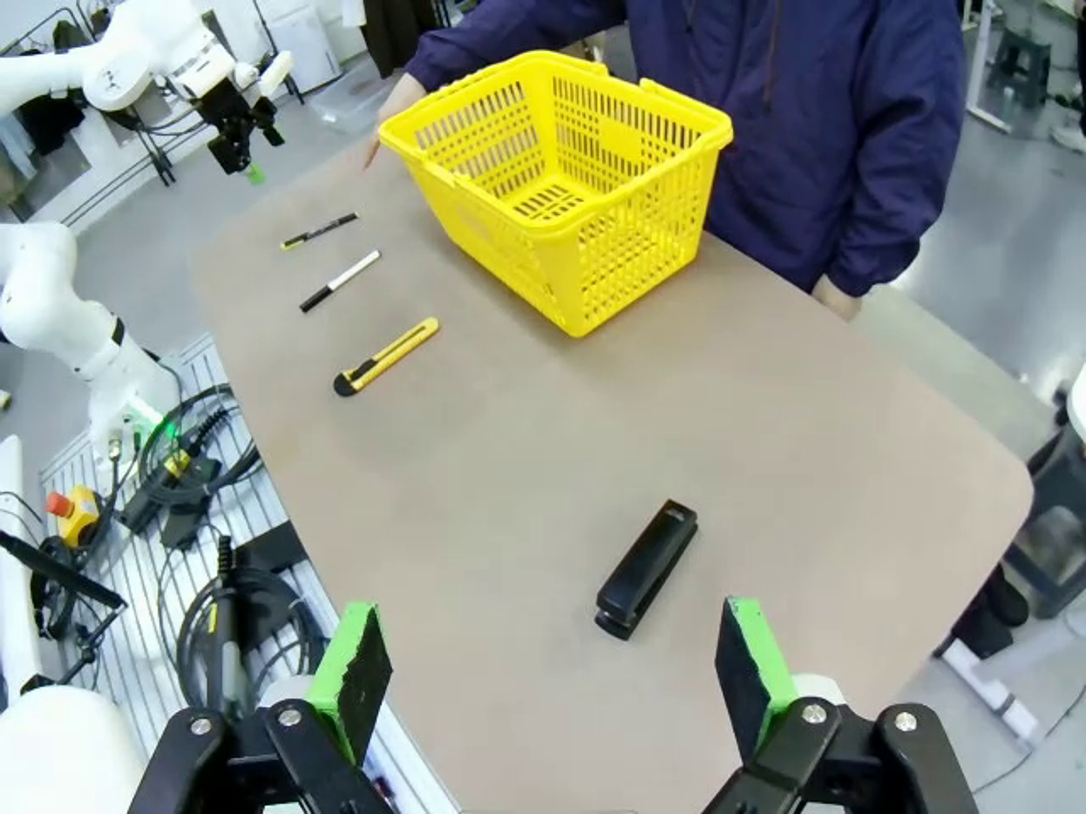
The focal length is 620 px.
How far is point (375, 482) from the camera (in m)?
0.612
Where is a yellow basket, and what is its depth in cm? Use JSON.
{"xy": [567, 173], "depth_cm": 82.3}
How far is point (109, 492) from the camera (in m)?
0.852
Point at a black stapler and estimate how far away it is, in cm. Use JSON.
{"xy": [632, 589], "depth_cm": 45.8}
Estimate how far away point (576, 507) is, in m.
0.555
